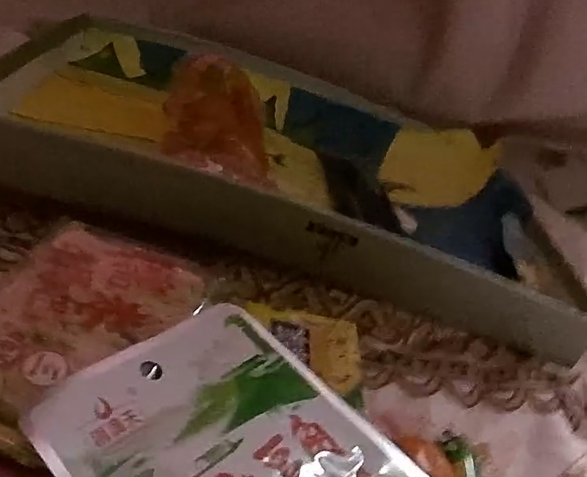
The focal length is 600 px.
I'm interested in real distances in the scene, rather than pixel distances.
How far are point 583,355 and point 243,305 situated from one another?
19.6cm

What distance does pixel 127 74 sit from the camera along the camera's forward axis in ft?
1.401

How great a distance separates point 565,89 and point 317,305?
1.259 feet

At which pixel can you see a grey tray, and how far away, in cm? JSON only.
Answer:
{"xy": [154, 178], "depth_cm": 24.4}

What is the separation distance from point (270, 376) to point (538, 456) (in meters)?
0.141

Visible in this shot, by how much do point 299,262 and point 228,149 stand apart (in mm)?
73

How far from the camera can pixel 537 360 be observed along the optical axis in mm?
294

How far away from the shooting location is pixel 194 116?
31.7 centimetres

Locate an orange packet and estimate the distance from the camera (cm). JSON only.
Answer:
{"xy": [210, 115], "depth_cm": 31.9}

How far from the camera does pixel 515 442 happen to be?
24.8 centimetres

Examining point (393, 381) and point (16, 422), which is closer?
point (16, 422)

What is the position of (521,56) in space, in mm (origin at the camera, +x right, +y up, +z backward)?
(209, 174, -495)

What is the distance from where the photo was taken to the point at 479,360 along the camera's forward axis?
281 millimetres

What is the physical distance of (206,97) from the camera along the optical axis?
0.334 metres

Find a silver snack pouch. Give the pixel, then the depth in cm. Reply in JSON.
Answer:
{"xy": [227, 474], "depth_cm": 15.8}

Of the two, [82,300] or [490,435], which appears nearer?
[82,300]

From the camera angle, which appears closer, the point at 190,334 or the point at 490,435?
the point at 190,334

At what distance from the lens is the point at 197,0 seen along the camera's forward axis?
52.8cm

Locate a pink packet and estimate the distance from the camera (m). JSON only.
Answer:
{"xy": [74, 313], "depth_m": 0.196}

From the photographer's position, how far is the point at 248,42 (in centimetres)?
52.0

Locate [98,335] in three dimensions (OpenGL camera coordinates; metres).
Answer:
(-0.066, -0.032, -0.191)
